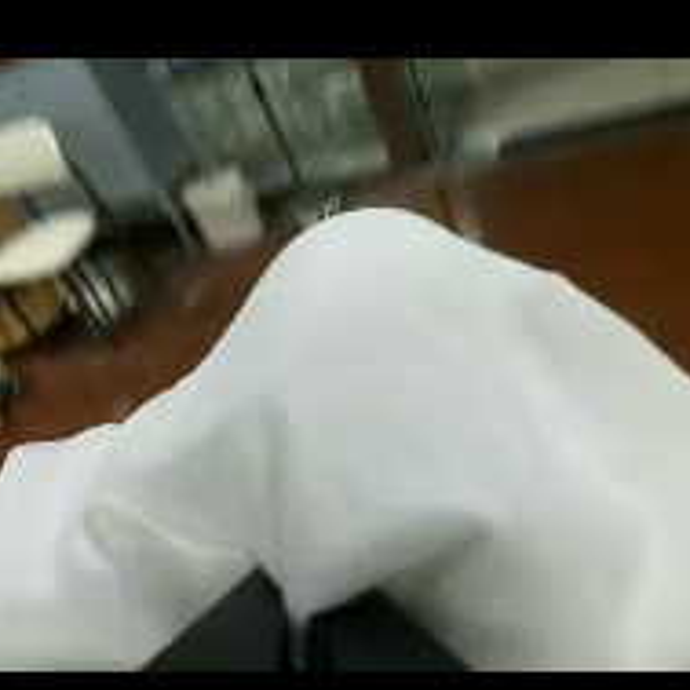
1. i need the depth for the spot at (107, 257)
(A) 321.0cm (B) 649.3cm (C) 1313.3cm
A
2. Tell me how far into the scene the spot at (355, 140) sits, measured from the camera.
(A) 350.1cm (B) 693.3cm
A
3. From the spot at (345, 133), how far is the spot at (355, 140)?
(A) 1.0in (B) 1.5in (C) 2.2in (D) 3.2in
C
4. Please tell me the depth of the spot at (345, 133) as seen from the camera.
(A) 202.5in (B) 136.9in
B
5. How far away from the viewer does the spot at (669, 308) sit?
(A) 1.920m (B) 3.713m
A
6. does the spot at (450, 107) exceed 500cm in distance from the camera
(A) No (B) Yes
A
